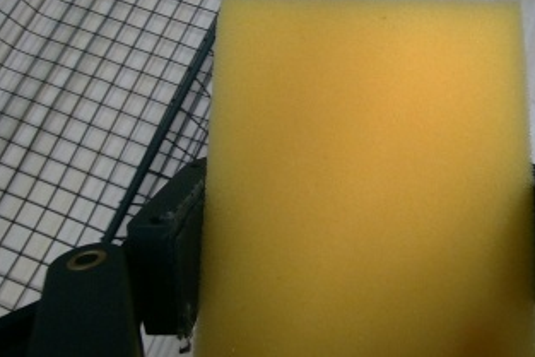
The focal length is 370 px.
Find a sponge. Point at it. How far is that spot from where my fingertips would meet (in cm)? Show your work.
Where the fingertips would meet: at (358, 173), depth ≈ 11.2 cm
Sponge: at (364, 178), depth ≈ 7.2 cm
Ahead = object depth − fingertip depth = 7.2 − 11.2 = -4.0 cm
Right of the fingertips ≈ -0.3 cm
Down from the fingertips ≈ -0.1 cm
Distance = √(ahead² + right² + down²) = √((-4.0)² + (-0.3)² + (-0.1)²) = 4.0 cm
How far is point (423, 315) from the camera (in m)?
0.07
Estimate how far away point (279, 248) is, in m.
0.07
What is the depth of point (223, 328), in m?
0.07
